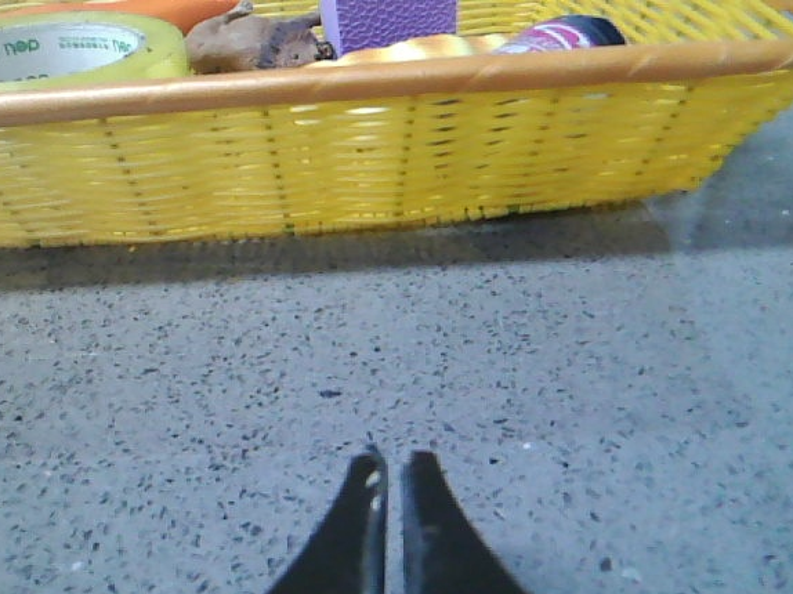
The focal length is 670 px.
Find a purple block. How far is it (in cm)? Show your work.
Location: (355, 24)
Edges: (323, 28), (456, 28)
Size in pixels = 456 - 323 = 133 px
True size ≈ 6.7 cm
Distance = focal length · true size / size in pixels = 670 · 6.7 / 133 = 33.8 cm
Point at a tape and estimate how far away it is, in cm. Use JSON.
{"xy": [64, 49], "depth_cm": 30.1}
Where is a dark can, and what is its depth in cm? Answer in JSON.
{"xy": [576, 31], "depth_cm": 26.0}
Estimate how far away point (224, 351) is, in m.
0.21
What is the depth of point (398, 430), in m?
0.18
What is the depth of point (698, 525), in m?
0.16
